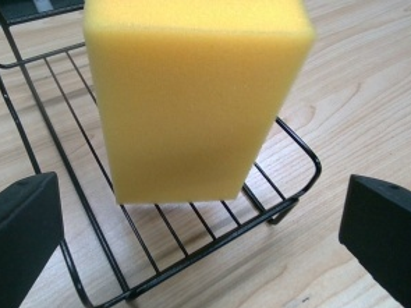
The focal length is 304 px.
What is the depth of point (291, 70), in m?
0.098
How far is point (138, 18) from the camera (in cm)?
8.5
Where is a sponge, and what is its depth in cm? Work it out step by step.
Location: (191, 98)
Endpoints: (97, 101), (283, 101)
Apparent size = 283 - 97 = 186 px
Actual size ~ 6.6 cm
Distance from the camera = focal length * actual size / apparent size = 304 * 6.6 / 186 = 10.8 cm
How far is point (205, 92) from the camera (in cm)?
10.4
